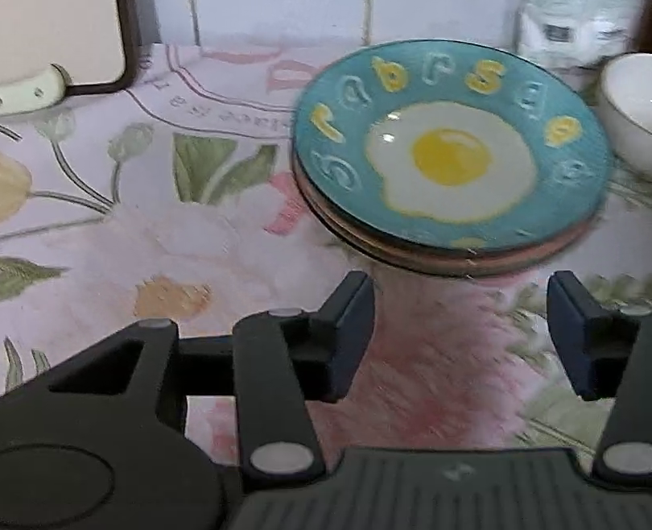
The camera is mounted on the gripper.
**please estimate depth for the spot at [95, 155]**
It's 16 in away.

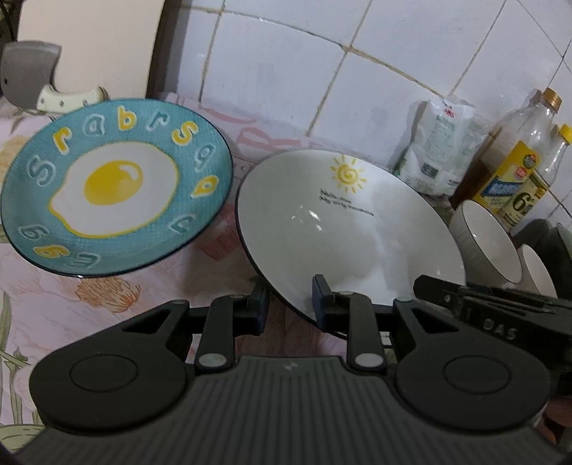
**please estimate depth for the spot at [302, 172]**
It's 10 in away.

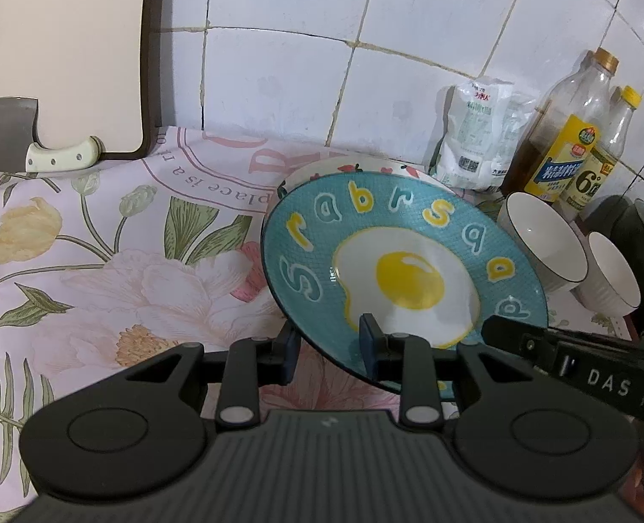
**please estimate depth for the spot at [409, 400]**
It's 3 in away.

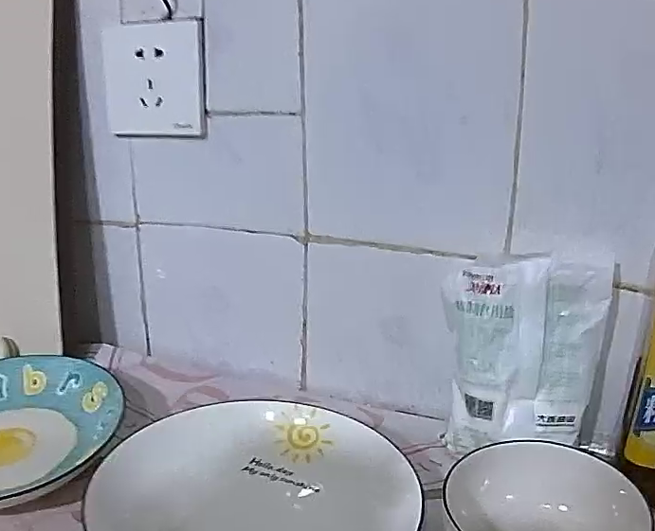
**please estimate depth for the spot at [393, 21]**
It's 18 in away.

